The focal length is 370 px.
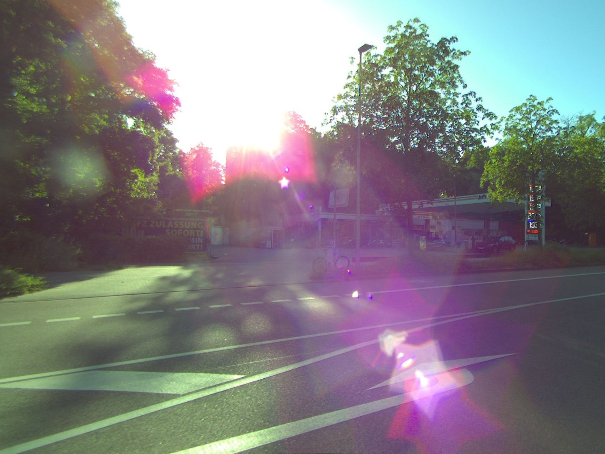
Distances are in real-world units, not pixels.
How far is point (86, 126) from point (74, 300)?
1644 centimetres

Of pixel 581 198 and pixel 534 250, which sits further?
pixel 581 198

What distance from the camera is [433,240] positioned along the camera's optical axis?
41.5 meters

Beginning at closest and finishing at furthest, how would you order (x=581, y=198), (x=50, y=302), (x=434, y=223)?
(x=50, y=302), (x=581, y=198), (x=434, y=223)

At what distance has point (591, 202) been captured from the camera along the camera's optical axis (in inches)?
961

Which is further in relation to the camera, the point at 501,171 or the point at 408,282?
the point at 501,171

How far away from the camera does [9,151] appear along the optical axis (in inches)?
616

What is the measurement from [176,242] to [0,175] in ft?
33.3

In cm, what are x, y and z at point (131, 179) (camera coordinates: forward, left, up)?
(2046, 906, 245)

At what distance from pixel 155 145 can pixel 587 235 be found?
205 ft

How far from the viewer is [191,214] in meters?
26.9

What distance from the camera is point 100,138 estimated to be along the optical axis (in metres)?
19.3

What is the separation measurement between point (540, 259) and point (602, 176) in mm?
10217

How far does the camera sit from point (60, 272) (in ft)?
43.8

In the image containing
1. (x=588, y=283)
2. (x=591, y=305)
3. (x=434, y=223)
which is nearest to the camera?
(x=591, y=305)

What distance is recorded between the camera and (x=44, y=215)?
18.4 m

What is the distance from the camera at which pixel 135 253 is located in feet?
72.3

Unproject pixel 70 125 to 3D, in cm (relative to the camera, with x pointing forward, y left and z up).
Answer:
(1783, 1059, 446)

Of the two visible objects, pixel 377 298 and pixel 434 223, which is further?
pixel 434 223

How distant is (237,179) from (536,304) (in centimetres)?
5150

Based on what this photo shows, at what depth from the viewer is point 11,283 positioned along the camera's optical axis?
9.96 meters

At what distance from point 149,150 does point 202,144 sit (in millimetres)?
33594

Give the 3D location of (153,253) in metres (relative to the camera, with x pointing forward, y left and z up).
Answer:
(23.25, 9.00, -1.55)
